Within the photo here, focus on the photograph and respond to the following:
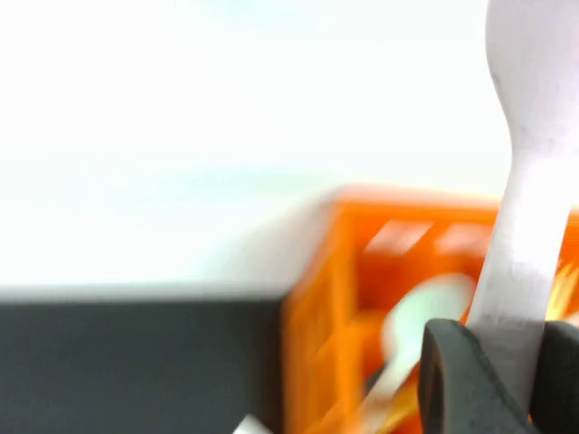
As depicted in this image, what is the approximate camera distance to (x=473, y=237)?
0.362 meters

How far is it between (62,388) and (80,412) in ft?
0.069

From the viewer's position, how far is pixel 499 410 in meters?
0.079

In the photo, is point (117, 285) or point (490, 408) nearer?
point (490, 408)

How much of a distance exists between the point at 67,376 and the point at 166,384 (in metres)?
0.067

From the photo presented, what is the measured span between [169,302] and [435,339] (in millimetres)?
344

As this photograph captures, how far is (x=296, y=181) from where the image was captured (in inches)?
13.41

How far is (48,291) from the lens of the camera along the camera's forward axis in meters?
0.404

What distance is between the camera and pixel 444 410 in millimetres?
81

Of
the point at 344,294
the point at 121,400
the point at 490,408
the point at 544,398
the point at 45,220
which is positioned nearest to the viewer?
the point at 490,408

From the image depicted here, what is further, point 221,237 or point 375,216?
point 221,237

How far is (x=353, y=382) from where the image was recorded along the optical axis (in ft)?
0.946

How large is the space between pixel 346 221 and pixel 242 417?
0.538 ft

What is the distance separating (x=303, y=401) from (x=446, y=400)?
0.300 meters

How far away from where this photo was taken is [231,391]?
39.6 centimetres

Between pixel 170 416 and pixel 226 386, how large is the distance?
4.4 centimetres

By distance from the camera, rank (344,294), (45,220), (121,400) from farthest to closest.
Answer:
(121,400), (45,220), (344,294)

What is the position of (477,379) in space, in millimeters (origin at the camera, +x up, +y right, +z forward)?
(-24, 30, 87)

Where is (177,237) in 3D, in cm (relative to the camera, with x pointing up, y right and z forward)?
(-0.8, -7.3, 37.0)

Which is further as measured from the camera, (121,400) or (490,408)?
(121,400)

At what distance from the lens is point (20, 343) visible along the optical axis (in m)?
0.384

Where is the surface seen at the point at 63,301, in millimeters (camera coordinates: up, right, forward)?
(-57, -163, 406)

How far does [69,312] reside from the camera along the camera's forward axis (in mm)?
402
